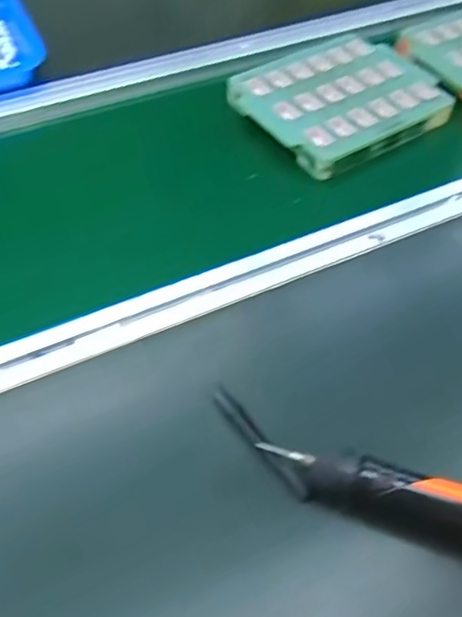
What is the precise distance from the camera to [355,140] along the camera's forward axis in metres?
0.633

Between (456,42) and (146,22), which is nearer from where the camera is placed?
(456,42)

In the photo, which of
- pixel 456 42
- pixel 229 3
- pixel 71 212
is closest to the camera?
pixel 71 212

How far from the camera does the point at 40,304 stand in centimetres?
63.3

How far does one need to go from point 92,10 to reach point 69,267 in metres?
0.870

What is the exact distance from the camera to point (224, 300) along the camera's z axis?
523 mm

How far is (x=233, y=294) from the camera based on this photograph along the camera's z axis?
0.529 m

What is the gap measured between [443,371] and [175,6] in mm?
956

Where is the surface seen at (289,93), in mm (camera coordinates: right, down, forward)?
(67, -248, 689)

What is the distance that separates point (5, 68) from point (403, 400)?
2.054ft

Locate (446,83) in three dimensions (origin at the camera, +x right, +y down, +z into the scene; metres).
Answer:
(0.257, -0.269, 0.714)

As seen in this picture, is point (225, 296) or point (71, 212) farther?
point (71, 212)

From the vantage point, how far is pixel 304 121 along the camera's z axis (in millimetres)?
652

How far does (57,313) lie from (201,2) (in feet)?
2.787

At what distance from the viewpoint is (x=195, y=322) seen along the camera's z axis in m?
0.513

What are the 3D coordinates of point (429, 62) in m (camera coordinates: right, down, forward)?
(0.248, -0.307, 0.747)

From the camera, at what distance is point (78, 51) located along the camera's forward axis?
131.0cm

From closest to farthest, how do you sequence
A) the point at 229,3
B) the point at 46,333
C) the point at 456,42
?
the point at 46,333, the point at 456,42, the point at 229,3

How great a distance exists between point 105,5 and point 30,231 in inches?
33.49

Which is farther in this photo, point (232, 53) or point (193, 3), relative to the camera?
point (193, 3)

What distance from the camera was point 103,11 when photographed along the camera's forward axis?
126.9 cm

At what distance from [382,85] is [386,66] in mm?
62

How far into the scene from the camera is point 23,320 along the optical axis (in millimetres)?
626
